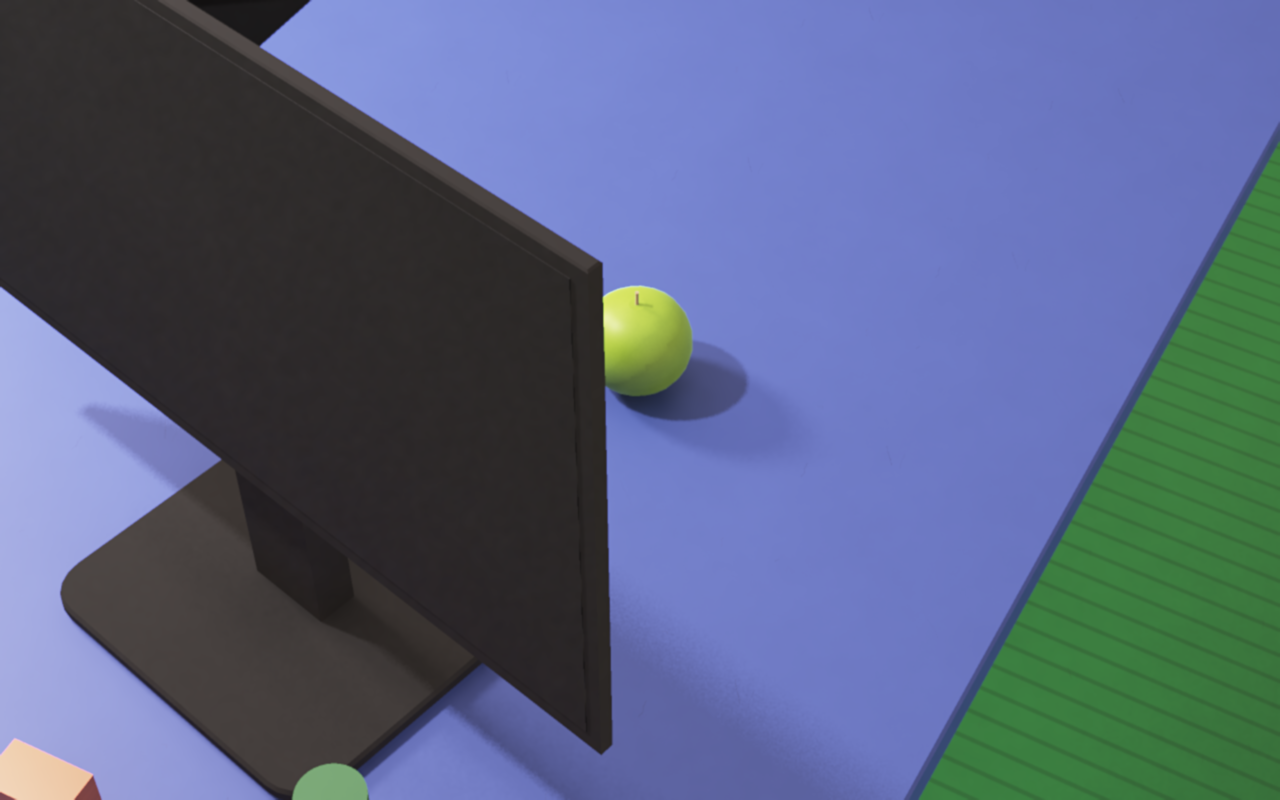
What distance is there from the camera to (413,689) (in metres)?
1.130

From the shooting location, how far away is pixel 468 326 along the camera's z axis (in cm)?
82.7

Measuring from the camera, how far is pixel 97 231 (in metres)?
1.041

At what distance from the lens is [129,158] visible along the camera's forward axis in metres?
0.964

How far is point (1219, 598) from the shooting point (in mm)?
2283

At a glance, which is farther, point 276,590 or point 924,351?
point 924,351

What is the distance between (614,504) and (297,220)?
1.316 ft

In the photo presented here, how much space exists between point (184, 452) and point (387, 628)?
0.196m

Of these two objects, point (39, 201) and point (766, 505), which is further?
point (766, 505)

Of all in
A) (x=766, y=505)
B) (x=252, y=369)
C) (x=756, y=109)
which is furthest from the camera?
(x=756, y=109)

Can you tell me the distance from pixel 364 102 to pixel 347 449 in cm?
56.9

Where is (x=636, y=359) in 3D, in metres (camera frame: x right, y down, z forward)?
(-0.002, -0.024, 1.249)

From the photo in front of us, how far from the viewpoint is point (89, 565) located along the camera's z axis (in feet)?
3.901

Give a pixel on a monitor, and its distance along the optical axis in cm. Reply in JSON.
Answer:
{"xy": [321, 386], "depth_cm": 95.8}

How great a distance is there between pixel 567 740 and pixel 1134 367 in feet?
1.475

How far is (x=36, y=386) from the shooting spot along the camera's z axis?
51.15 inches

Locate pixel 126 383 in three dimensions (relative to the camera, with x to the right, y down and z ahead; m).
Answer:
(-0.282, -0.009, 1.135)

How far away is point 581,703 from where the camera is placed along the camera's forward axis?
955 mm
